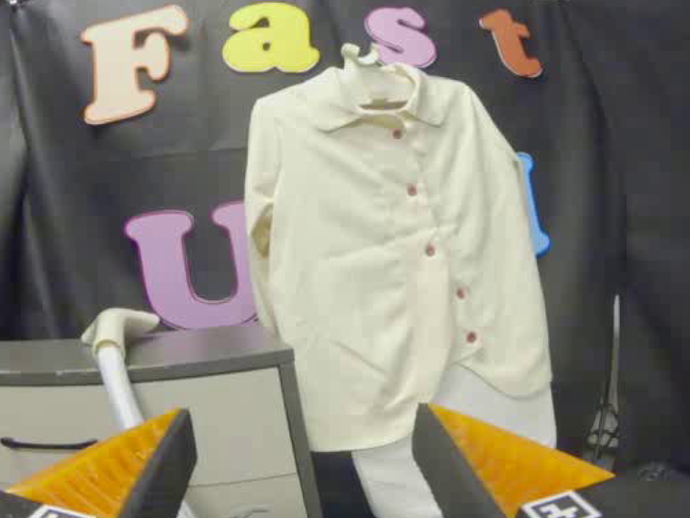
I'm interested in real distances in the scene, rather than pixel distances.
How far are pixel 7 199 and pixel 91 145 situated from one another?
0.24 metres

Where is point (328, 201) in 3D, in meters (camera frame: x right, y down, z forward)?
(-0.023, -0.092, 0.634)

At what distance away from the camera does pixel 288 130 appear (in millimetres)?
645

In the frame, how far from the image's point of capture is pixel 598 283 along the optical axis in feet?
3.81

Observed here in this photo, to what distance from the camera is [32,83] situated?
80.7 centimetres

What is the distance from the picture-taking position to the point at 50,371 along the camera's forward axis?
35.4cm

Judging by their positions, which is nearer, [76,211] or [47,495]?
[47,495]

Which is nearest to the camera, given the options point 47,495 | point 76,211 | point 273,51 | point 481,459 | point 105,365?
point 47,495

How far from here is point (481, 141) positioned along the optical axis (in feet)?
2.40

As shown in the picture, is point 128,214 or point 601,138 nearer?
point 128,214

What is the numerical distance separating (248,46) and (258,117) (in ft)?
1.54

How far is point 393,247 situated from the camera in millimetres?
645

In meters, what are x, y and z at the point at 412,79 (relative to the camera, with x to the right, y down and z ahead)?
(0.122, -0.352, 0.718)

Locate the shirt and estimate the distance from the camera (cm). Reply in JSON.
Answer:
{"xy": [395, 239], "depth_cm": 65.0}

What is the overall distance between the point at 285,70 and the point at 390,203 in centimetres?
56.6

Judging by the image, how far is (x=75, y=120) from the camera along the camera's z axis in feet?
2.77

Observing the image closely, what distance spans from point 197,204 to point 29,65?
611 mm

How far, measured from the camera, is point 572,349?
114.5cm
